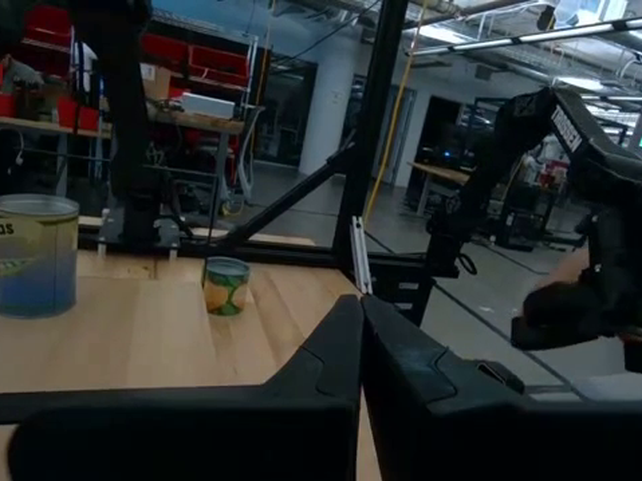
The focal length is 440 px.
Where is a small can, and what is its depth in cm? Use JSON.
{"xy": [227, 269], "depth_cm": 57.4}
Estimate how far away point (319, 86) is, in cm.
518.0
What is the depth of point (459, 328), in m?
3.141
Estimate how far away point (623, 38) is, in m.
4.475
